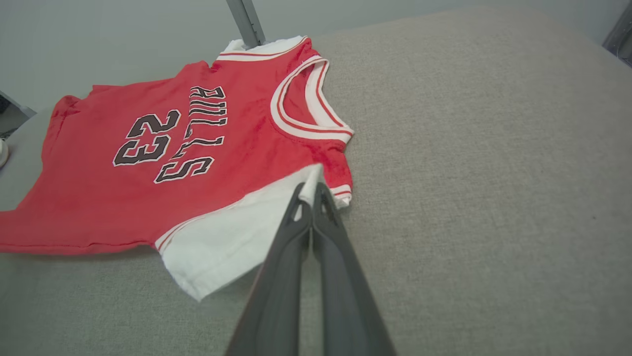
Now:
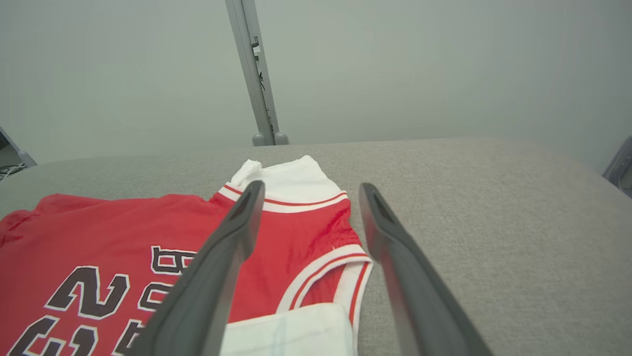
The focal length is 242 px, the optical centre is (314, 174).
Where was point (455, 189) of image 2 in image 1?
[431, 54]
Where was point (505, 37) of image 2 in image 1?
out of view
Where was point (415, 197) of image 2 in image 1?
[392, 66]
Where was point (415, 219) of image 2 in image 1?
[391, 83]
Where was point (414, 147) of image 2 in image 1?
[396, 24]
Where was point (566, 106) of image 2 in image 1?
out of view
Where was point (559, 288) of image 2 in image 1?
[509, 117]
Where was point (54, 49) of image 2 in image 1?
out of view
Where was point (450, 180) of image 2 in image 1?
[426, 48]
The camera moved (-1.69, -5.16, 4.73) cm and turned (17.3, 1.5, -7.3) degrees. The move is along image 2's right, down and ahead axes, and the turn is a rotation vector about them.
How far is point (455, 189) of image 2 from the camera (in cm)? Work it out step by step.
Match in image 1: (431, 54)
Lens distortion: small
Without the rotation = (431, 54) rotated by (-17.3, -1.5, 7.3) degrees = (422, 149)
Parallax in y = 149 − 189 = -40 px
Pixels from centre = 149 − 174 = -25 px
Depth = (focal length × move down − pixels from centre × move ahead) / parallax = (242 × (-5.16) − (-25) × 4.73) / (-40) = (-1248.72 − (-118.25)) / (-40) = -1130.47 / (-40) = 28.3 cm
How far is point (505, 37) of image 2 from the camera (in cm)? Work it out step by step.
Match in image 1: out of view, so can't triangulate
Depth ≈ 51.5 cm
